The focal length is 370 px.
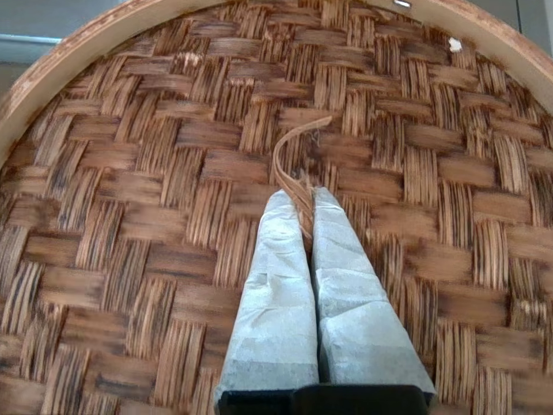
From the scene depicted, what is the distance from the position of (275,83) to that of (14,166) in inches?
4.84

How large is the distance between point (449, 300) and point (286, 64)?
0.12m

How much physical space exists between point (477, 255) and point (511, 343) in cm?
3.3

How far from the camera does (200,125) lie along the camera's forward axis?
16.5 cm

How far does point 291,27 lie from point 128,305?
147mm

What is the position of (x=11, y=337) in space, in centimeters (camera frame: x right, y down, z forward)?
(-10.1, 5.0, 13.9)

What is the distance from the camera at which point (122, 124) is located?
0.17m

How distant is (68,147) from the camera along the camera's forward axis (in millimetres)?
164

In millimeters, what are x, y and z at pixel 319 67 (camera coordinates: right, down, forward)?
(20, -66, 174)

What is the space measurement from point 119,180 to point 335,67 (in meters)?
0.11

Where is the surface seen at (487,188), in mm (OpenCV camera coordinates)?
(86, -8, 153)

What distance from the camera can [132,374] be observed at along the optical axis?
5.22 inches

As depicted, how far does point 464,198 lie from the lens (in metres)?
0.15

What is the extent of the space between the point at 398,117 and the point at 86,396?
16.6 centimetres

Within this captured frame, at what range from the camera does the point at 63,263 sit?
146 millimetres

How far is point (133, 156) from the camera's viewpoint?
161mm

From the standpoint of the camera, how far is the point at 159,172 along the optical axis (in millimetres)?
157

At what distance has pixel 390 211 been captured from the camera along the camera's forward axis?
0.15 m
